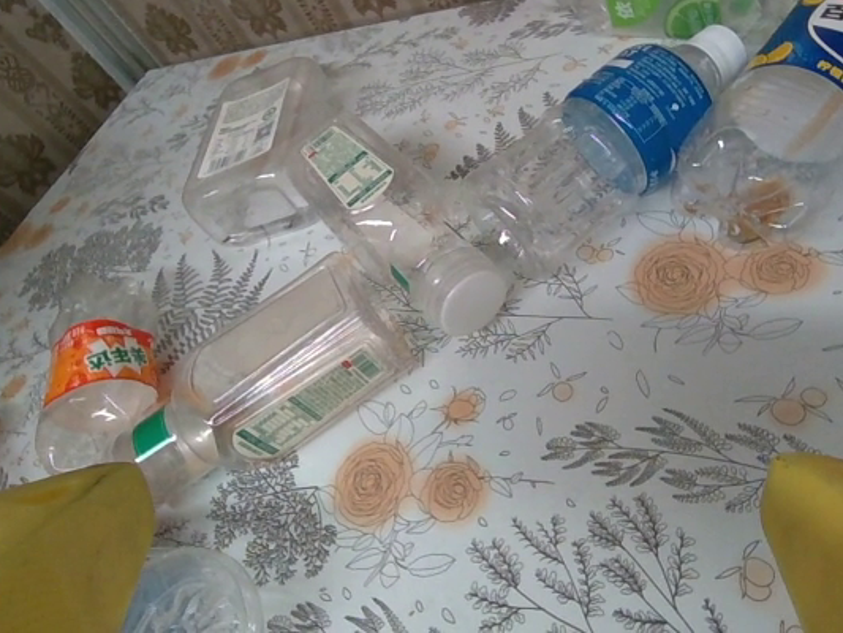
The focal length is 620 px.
| the white-capped bottle near (604, 146) offset left or right of the fingertips (cm; use signs: + is right) | 7.2 |
| the orange-label bottle near (102, 348) sideways correction (cm; count right as positive) | -19.6 |
| remaining TCP advance to the orange-label bottle near (102, 348) (cm) | 22.3 |
